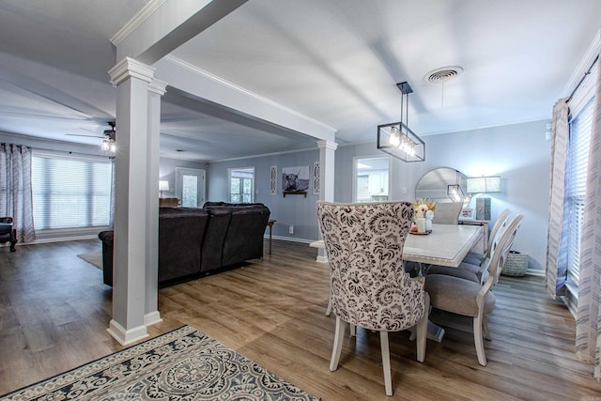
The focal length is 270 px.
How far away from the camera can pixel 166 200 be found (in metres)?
6.43

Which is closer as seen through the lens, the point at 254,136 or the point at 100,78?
the point at 100,78

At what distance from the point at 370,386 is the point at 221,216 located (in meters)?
2.74

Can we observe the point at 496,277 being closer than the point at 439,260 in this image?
No

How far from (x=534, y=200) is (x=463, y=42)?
3.19m

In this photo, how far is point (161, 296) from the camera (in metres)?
2.92

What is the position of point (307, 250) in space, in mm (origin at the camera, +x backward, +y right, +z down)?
(-5582, 147, 1041)

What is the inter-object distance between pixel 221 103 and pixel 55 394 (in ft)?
8.34

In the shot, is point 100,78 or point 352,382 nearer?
point 352,382

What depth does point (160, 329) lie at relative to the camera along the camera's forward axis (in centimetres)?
217

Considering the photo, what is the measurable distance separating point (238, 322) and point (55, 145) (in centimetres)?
663

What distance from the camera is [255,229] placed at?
4324 millimetres

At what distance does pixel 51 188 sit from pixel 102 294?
4.80m

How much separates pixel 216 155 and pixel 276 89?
516 cm

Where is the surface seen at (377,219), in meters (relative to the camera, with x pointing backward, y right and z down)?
(-1.32, 0.38, 0.09)

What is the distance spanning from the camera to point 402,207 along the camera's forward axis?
128 cm

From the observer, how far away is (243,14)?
5.92 ft

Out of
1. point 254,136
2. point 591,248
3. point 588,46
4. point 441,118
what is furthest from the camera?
point 254,136

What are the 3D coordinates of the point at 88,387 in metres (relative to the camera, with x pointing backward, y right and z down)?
(-1.51, -1.20, 1.06)

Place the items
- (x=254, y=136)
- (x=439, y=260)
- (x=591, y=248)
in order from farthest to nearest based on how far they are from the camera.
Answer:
1. (x=254, y=136)
2. (x=591, y=248)
3. (x=439, y=260)

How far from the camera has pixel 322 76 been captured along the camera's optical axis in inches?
106

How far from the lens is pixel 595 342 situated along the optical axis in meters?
1.72

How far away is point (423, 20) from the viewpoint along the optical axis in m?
1.82
